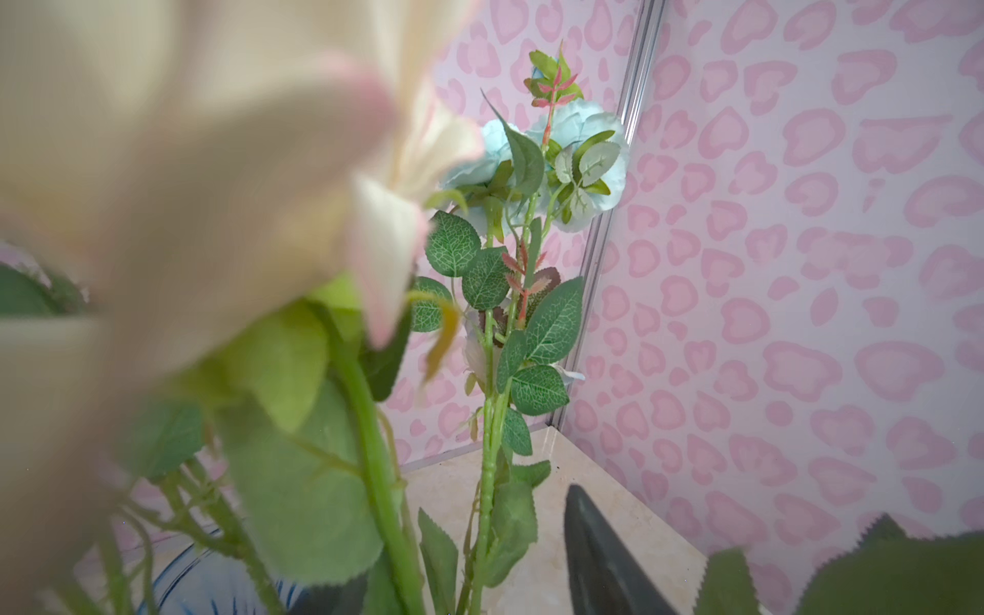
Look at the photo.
To bring the pale blue-white bloom located at [582, 118] within the gripper's grasp, should the gripper travel toward the camera image's left side?
=> no
In 'from the camera, the green stem located at [401, 549] is on the ___ of the pale blue-white bloom located at [582, 118]', which option is incorrect, right or left?
=> right
